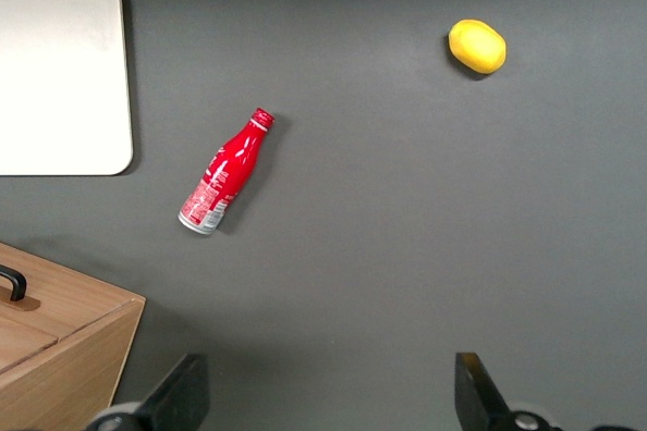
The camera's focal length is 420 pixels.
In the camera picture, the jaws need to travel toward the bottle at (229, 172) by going up.
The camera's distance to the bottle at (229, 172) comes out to 55.0 cm.
